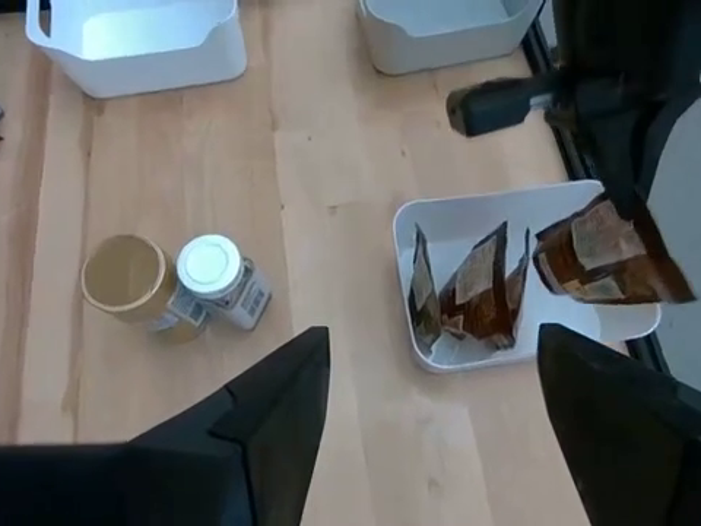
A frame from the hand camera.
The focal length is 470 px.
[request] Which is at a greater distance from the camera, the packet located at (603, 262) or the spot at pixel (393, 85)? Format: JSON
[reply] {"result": "spot at pixel (393, 85)"}
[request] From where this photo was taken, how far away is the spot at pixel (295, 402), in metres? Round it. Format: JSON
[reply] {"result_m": 0.08}
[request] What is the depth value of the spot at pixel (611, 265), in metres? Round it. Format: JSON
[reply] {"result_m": 0.28}
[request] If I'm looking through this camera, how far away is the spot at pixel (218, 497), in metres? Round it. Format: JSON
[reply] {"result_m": 0.05}
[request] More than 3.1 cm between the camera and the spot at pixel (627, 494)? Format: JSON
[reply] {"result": true}
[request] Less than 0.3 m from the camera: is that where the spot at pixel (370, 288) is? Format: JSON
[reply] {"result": false}
